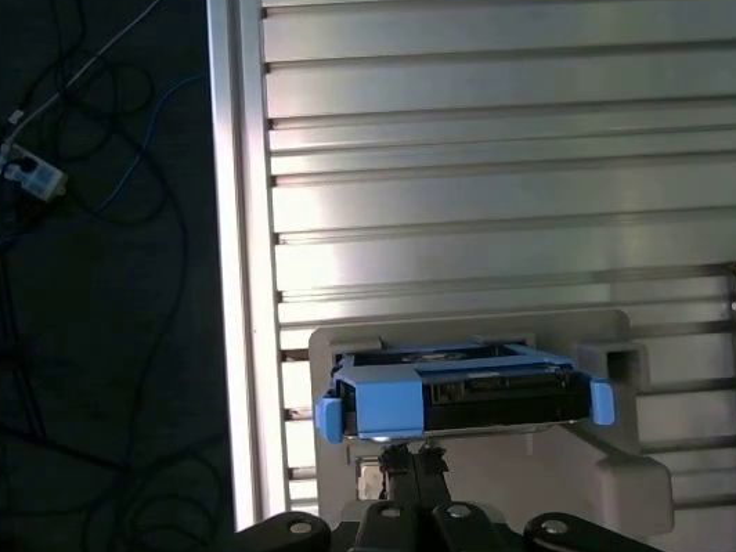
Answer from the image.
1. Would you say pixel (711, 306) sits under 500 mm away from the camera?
yes
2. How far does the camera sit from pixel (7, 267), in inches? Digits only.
46.5
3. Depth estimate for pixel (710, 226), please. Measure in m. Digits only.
0.375
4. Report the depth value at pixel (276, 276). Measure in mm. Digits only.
375
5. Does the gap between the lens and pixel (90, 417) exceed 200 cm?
no
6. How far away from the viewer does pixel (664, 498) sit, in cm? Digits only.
22.5
